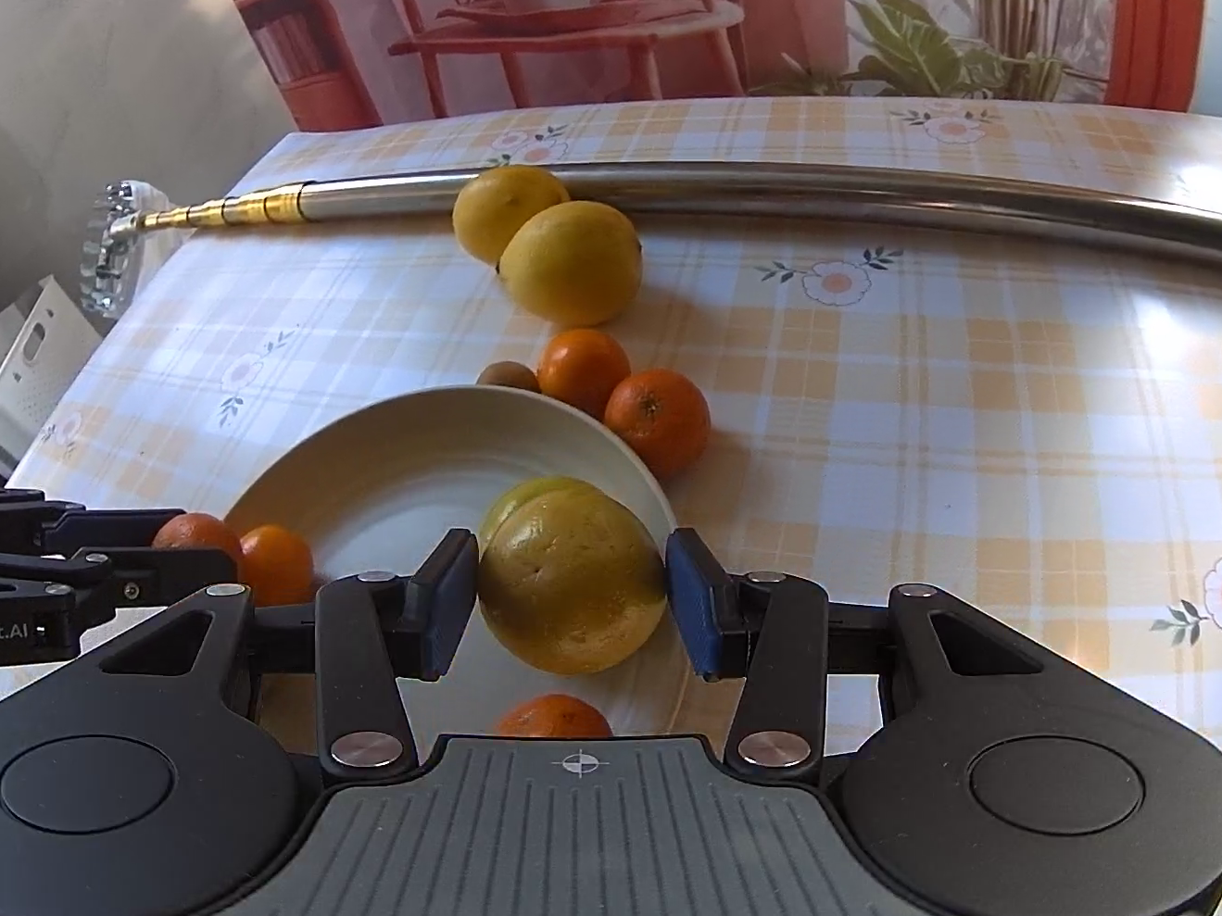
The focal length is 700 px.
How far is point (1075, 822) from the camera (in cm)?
3.8
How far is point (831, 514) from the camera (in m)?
0.226
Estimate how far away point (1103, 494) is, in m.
0.192
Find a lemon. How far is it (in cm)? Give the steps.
Position in the image: (493, 203)
Endpoints: (460, 242), (543, 168)
Size in the image = √((543 - 460)² + (242 - 168)²) = 111 px
Actual size ≈ 5.5 cm
Depth = focal length · actual size / size in the image = 700 · 5.5 / 111 = 34.7 cm
